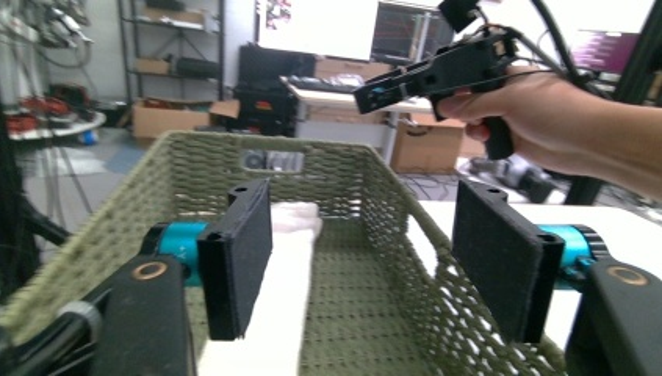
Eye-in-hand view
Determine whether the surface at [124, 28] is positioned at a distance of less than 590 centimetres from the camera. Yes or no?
Yes.
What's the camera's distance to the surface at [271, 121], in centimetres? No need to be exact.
277 centimetres.
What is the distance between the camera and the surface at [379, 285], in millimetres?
377 millimetres.
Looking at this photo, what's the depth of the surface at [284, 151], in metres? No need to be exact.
0.44 metres.
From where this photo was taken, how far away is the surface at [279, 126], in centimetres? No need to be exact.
279 centimetres.
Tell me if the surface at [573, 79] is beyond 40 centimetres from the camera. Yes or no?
No.
